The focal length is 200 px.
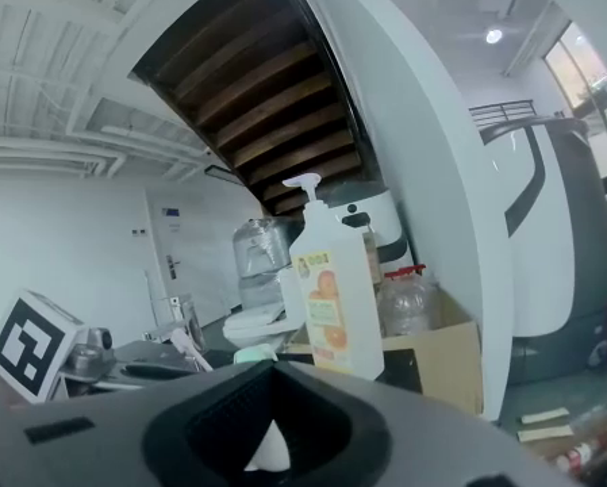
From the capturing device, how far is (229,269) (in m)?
3.180

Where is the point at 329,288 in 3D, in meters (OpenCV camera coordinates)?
(0.032, 0.055, 0.245)

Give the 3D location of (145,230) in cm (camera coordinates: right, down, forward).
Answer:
(-189.0, -19.4, 205.9)

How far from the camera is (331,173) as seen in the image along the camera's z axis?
6.643 feet

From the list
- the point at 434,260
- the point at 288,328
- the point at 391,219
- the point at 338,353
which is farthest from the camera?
the point at 391,219

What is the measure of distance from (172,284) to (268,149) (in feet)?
6.379

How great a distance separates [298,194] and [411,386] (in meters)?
2.269

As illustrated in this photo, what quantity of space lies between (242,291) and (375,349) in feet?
4.688

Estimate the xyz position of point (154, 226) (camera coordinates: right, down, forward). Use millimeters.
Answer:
(-1850, -249, 2192)

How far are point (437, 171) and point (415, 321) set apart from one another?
1.837 feet

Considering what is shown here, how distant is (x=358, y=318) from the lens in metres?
0.240

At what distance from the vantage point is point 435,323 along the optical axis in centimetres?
72.7

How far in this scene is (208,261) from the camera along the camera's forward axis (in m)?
2.844

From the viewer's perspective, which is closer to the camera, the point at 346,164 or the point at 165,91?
the point at 165,91

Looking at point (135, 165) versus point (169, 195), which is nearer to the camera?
point (135, 165)

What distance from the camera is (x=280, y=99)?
57.45 inches

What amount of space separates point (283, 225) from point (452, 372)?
4.412 feet

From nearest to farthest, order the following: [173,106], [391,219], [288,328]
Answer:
[288,328] < [391,219] < [173,106]

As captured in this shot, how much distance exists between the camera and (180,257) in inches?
95.49

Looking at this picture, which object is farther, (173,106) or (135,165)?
(135,165)

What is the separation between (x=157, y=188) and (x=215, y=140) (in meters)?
1.325

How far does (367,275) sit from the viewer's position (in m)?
0.261

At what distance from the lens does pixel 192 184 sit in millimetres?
2898
